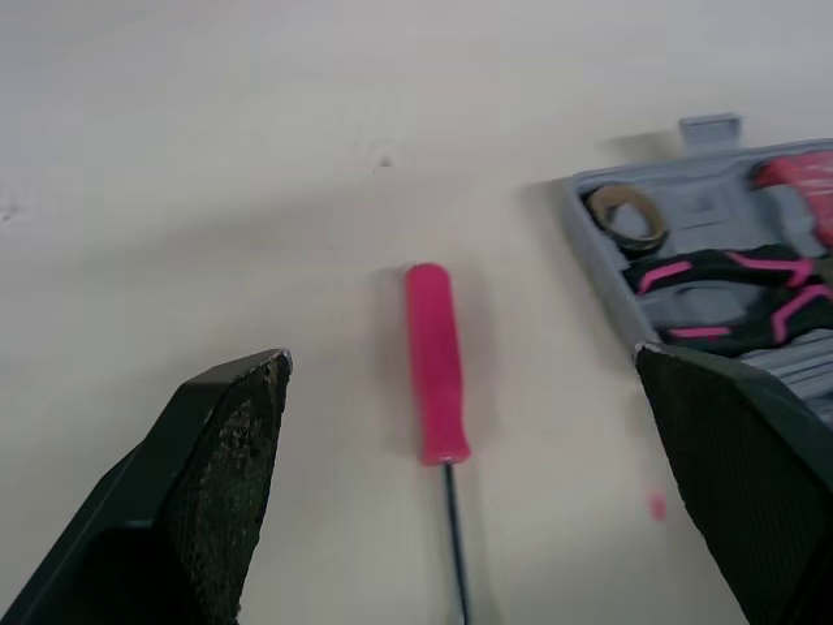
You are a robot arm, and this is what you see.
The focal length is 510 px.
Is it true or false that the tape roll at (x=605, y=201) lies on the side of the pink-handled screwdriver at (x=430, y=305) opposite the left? true
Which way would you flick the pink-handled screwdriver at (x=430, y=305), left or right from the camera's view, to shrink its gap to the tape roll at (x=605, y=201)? right
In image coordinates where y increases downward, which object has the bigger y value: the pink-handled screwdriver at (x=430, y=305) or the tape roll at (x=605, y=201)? the pink-handled screwdriver
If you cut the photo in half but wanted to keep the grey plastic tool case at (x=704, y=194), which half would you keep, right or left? right
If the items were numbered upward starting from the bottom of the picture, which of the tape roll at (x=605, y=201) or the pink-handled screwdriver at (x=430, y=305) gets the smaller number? the pink-handled screwdriver
